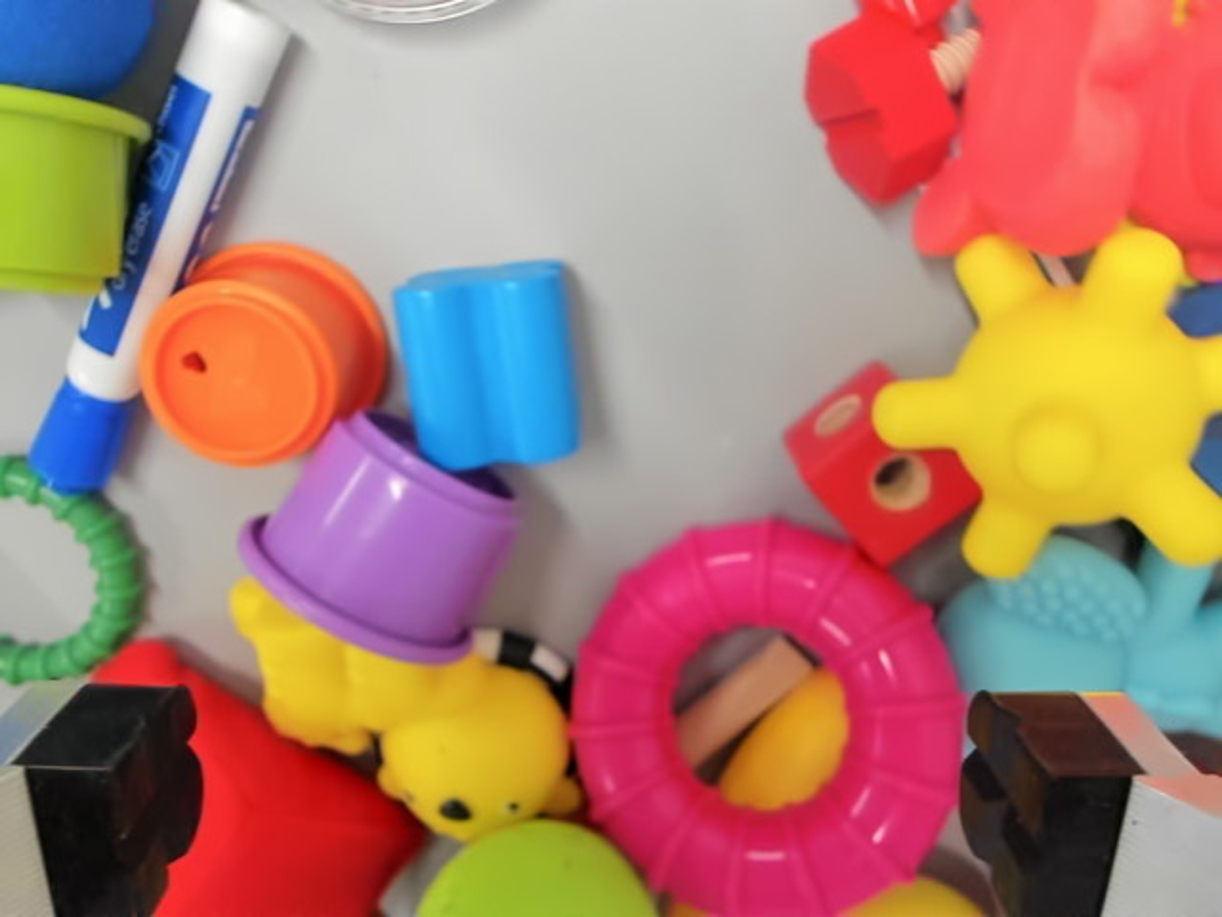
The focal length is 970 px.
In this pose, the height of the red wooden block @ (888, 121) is 0.034 m.
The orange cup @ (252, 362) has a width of 0.055 m.
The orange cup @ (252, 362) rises 0.034 m from the table.
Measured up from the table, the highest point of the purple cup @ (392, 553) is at 0.053 m.
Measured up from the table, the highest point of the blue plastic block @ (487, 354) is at 0.035 m.
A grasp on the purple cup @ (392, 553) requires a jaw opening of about 0.048 m.
